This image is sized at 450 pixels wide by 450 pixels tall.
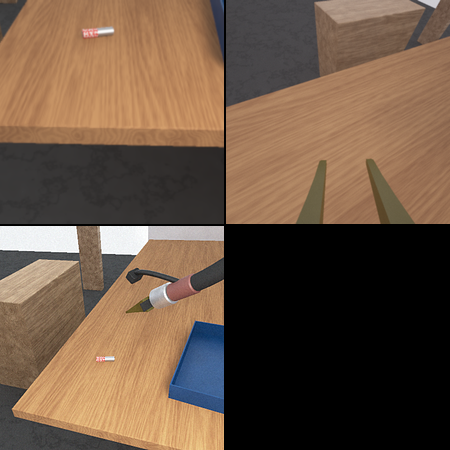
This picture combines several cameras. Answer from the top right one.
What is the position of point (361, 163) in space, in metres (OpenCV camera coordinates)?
(0.034, 0.072, 0.175)

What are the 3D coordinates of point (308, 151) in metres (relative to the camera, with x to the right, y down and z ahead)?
(-0.041, 0.056, 0.180)

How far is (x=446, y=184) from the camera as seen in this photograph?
0.546 feet

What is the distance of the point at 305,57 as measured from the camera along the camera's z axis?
71.69 inches

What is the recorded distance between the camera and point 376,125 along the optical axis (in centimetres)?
21.0

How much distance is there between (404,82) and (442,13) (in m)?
2.515

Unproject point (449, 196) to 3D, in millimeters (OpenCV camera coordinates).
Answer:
(142, 108, 159)

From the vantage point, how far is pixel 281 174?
0.532 ft

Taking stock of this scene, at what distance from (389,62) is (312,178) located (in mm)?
298

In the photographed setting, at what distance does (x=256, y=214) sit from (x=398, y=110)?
0.248 meters

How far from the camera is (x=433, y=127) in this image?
0.213 meters

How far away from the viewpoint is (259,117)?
0.206 metres

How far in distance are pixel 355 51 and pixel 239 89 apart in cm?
134.0

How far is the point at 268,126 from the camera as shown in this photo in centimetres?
19.8

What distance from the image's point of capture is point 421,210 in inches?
5.88

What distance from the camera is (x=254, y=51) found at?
1.828 meters

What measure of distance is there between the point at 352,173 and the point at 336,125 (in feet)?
0.243
